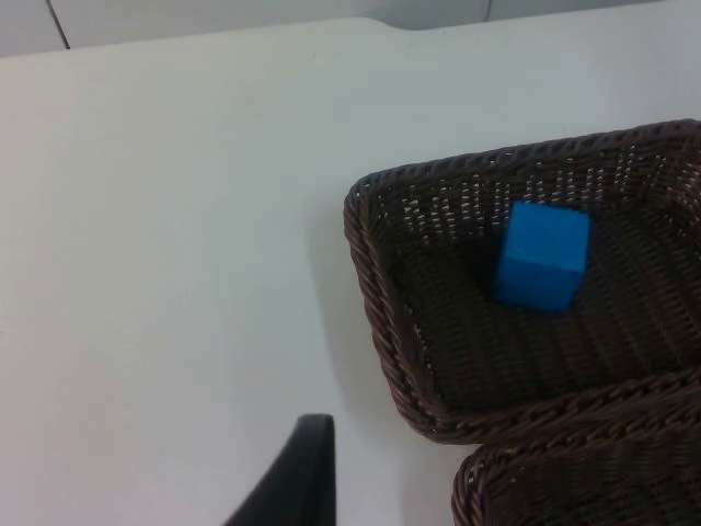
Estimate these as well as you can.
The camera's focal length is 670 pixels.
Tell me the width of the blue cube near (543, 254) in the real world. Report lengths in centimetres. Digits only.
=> 5.0
